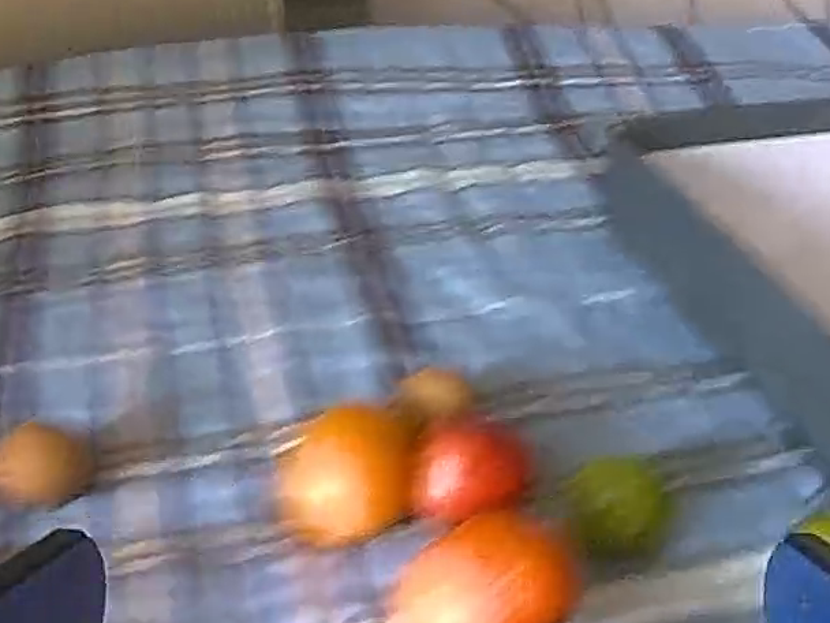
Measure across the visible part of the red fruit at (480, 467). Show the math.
Real span ≈ 2.9 cm
Endpoints: (413, 480), (531, 458)
Span in pixels = √((531 - 413)² + (480 - 458)²) = 120 px
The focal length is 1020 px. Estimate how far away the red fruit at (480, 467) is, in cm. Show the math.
Depth = focal length · real span / span in pixels = 1020 · 2.9 / 120 = 24.6 cm
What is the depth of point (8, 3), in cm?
52.7
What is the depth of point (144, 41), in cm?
55.9
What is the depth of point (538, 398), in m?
0.299
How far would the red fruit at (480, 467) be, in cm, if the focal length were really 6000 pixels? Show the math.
Depth = focal length · real span / span in pixels = 6000 · 2.9 / 120 = 145.0 cm
